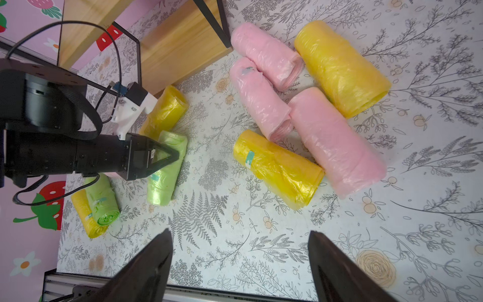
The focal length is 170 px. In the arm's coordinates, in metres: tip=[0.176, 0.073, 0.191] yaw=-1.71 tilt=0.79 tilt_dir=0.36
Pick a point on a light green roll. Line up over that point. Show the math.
Light green roll: pixel (161, 180)
Spot straight below the gripper: (293, 208)
Gap right in the picture ~ -0.245 m
Gap up in the picture ~ 0.038 m
Picture right, in the arm's axes = (cos(yaw), sin(yaw)) = (cos(-1.71), sin(-1.71)) = (-0.139, -0.990)
Picture up, in the arm's axes = (-sin(yaw), cos(yaw)) = (0.990, -0.139)
Move = gap right * picture right + gap up * picture up = -0.245 * (-0.139, -0.990) + 0.038 * (0.990, -0.139) = (0.072, 0.237) m
Goal = tip + move = (0.176, 0.073) + (0.072, 0.237) = (0.248, 0.310) m
Distance to move = sqrt(0.072**2 + 0.237**2) = 0.248 m
Lined up to begin with (within 0.02 m)? 0.248 >= 0.02, so no
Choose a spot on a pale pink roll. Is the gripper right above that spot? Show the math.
Pale pink roll: pixel (279, 62)
Spot straight below the gripper: (293, 208)
Gap right in the picture ~ 0.000 m
Gap up in the picture ~ 0.201 m
Picture right, in the arm's axes = (cos(yaw), sin(yaw)) = (cos(-1.71), sin(-1.71)) = (-0.139, -0.990)
Picture up, in the arm's axes = (-sin(yaw), cos(yaw)) = (0.990, -0.139)
Move = gap right * picture right + gap up * picture up = 0.000 * (-0.139, -0.990) + 0.201 * (0.990, -0.139) = (0.199, -0.028) m
Goal = tip + move = (0.176, 0.073) + (0.199, -0.028) = (0.375, 0.045) m
Distance to move = sqrt(0.199**2 + (-0.028)**2) = 0.201 m
Lined up (within 0.02 m)? 0.201 >= 0.02, so no
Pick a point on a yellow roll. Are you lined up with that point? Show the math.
Yellow roll: pixel (354, 85)
Spot straight below the gripper: (293, 208)
Gap right in the picture ~ 0.090 m
Gap up in the picture ~ 0.145 m
Picture right, in the arm's axes = (cos(yaw), sin(yaw)) = (cos(-1.71), sin(-1.71)) = (-0.139, -0.990)
Picture up, in the arm's axes = (-sin(yaw), cos(yaw)) = (0.990, -0.139)
Move = gap right * picture right + gap up * picture up = 0.090 * (-0.139, -0.990) + 0.145 * (0.990, -0.139) = (0.131, -0.109) m
Goal = tip + move = (0.176, 0.073) + (0.131, -0.109) = (0.307, -0.036) m
Distance to move = sqrt(0.131**2 + (-0.109)**2) = 0.170 m
Lined up (within 0.02 m)? 0.170 >= 0.02, so no
